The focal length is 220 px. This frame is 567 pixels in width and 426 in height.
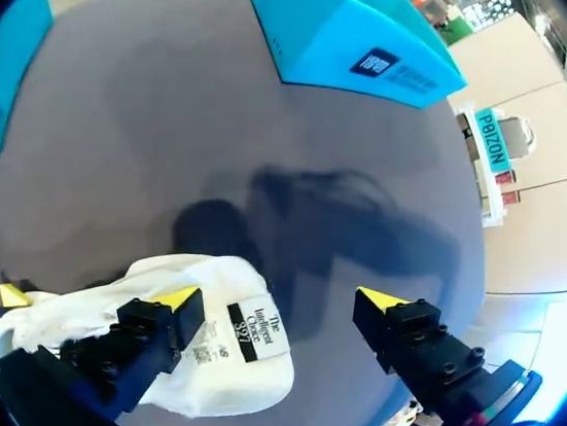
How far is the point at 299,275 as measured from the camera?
0.710 ft

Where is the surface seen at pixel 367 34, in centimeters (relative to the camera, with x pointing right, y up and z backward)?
(8.8, 18.4, -15.4)

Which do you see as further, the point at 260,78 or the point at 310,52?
the point at 260,78

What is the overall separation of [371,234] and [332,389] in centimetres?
22.1

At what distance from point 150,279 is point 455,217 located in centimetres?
55.2

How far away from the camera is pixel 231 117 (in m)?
0.205

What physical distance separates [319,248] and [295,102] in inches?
6.86

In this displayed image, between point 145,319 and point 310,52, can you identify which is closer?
point 145,319

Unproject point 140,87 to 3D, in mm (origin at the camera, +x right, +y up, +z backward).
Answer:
(-154, 135, -167)

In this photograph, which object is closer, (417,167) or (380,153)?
(380,153)

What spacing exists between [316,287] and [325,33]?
10.34 inches

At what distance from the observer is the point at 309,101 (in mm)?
247

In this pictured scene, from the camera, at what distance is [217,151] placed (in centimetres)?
19.7

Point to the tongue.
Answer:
[236, 354]

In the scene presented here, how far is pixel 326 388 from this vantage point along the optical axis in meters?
0.212

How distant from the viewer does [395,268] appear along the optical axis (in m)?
0.276

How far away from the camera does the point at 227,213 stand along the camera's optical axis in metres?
0.195

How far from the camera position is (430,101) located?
33.7 centimetres
